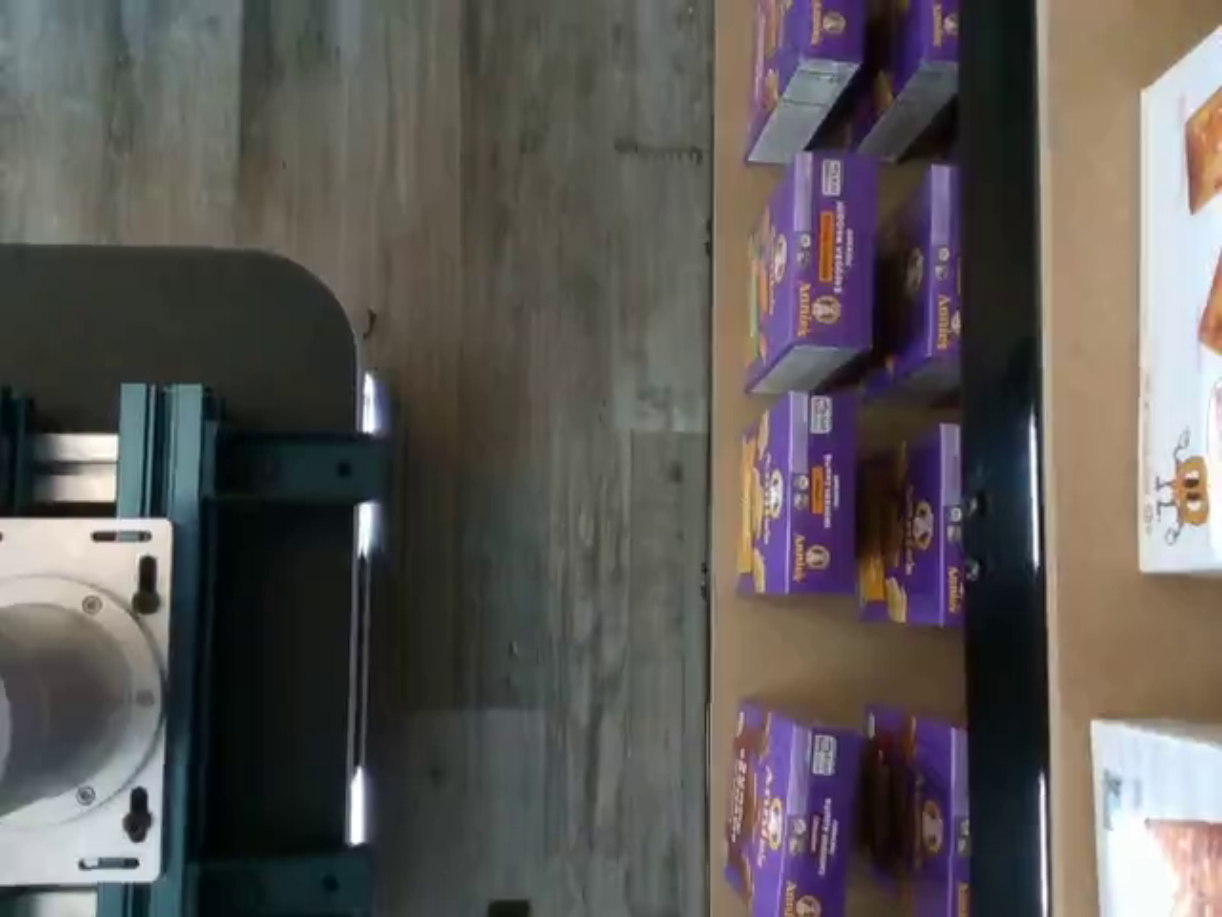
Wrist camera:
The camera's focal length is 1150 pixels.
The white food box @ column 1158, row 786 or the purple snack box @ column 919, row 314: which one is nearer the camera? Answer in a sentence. The white food box is nearer.
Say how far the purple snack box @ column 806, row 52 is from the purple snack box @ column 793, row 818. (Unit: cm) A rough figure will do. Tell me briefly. Just about 53 centimetres.
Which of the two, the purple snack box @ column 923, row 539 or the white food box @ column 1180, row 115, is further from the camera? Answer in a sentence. The purple snack box, it's more distant.
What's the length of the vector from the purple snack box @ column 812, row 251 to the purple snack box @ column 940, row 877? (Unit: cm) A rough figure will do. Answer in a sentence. My estimate is 43 centimetres.
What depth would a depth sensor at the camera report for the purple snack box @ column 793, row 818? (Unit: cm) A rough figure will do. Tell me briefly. Approximately 76 centimetres.
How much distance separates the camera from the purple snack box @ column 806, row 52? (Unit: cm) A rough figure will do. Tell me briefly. About 82 centimetres from the camera.
